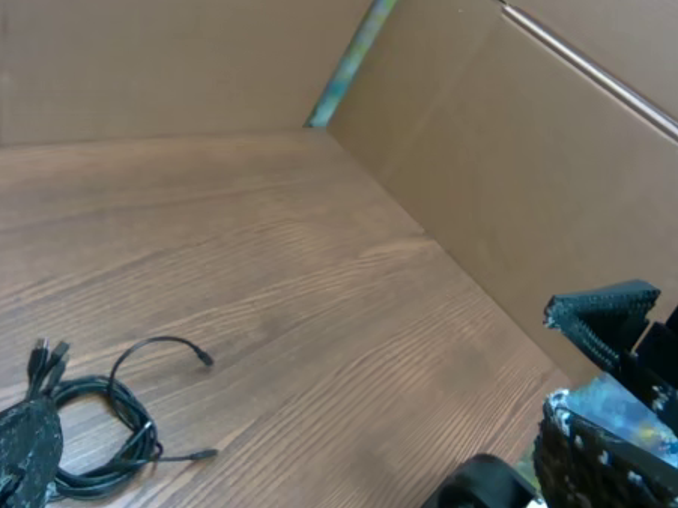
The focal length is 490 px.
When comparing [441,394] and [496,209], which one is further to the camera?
[496,209]

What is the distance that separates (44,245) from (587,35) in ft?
3.007

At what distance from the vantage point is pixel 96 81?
2.372 feet

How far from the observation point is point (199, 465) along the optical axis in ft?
1.720

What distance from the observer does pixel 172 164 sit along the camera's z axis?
848mm

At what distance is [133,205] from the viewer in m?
0.736

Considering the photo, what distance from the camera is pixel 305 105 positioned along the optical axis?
112.6 centimetres

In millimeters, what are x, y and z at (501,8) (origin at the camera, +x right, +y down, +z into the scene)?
(300, -457, 924)

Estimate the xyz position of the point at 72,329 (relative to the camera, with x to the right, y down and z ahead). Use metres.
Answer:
(-0.314, 0.090, 0.554)

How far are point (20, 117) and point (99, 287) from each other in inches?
11.68

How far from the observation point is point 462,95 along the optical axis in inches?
39.70

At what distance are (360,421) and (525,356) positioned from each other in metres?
0.450

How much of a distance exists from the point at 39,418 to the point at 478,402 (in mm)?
816

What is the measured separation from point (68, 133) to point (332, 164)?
564mm

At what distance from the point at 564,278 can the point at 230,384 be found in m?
0.680

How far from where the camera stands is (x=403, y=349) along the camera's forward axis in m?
0.816

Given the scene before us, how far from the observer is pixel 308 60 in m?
1.016

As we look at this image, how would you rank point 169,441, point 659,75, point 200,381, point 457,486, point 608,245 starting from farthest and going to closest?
1. point 608,245
2. point 659,75
3. point 200,381
4. point 169,441
5. point 457,486

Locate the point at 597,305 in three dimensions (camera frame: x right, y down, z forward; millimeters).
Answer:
(169, 34, 332)

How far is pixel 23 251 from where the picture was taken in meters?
0.589

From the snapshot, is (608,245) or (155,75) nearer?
(155,75)

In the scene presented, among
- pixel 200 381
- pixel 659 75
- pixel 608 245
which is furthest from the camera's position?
pixel 608 245

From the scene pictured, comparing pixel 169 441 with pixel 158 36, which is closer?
pixel 169 441
